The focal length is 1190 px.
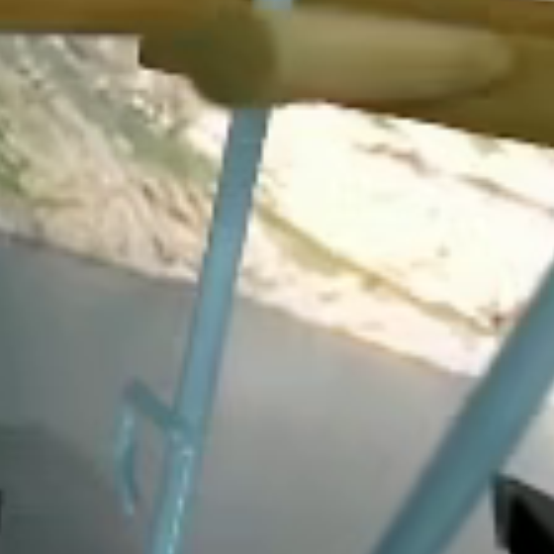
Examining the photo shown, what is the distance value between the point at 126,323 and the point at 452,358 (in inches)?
2.67

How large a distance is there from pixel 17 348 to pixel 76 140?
0.153ft

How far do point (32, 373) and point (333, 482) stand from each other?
2.78 inches

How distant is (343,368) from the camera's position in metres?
0.223

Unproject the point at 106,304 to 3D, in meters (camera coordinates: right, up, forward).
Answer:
(-0.035, -0.006, 0.242)

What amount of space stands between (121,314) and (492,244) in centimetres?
7.7

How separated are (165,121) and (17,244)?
0.146 feet

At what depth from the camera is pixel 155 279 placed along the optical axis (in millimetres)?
237

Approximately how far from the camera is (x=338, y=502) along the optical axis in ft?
0.739

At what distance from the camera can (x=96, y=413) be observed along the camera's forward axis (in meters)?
0.245

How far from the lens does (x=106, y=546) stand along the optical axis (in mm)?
247

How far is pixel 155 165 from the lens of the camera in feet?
0.768

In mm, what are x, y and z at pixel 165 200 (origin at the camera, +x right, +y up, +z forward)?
(-22, 15, 234)

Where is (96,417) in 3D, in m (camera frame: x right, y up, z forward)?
(-0.038, -0.029, 0.245)

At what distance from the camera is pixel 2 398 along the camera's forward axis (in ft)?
0.834

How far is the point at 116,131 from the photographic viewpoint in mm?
237

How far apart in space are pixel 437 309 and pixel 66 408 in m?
0.083

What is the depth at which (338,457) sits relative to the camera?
224 millimetres
